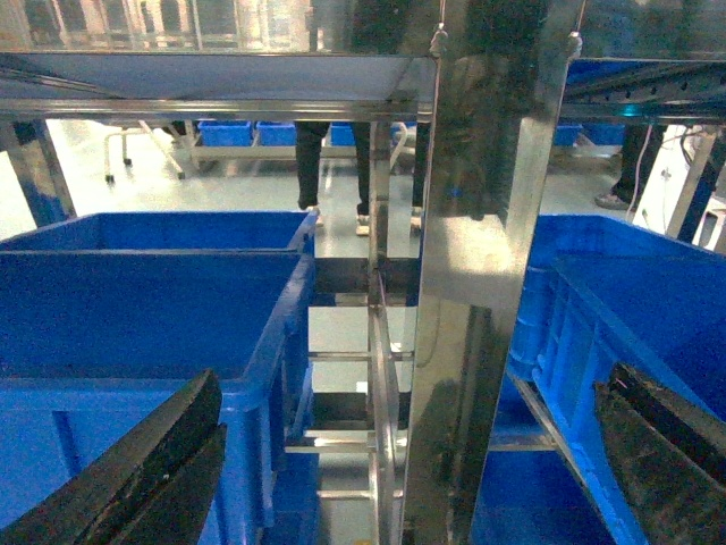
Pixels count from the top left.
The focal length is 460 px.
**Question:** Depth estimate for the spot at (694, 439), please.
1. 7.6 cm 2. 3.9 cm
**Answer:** 1

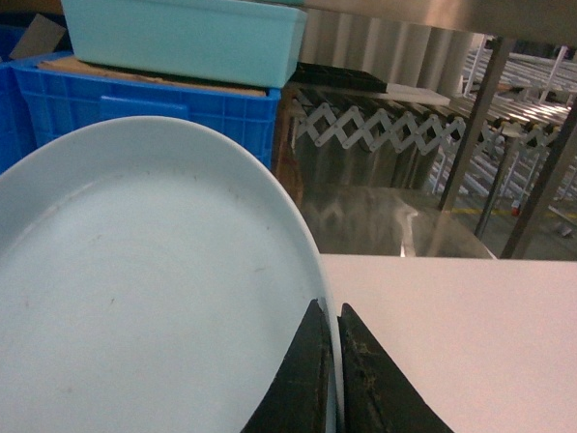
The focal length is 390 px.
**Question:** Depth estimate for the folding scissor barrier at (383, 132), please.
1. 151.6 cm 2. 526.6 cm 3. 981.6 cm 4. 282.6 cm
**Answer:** 1

